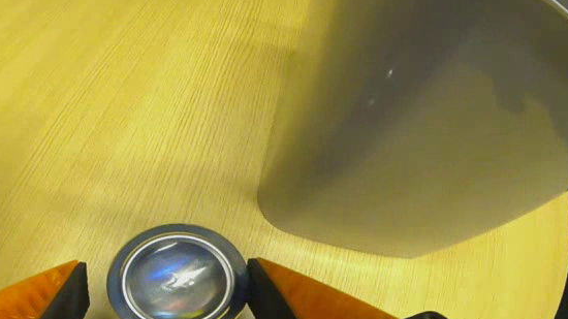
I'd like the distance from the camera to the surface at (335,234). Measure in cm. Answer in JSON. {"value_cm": 22.8}
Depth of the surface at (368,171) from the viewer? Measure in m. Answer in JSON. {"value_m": 0.150}
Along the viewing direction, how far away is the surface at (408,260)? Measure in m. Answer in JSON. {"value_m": 0.264}
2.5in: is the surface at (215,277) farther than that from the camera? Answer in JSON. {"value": true}
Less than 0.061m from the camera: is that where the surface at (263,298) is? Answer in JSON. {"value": false}
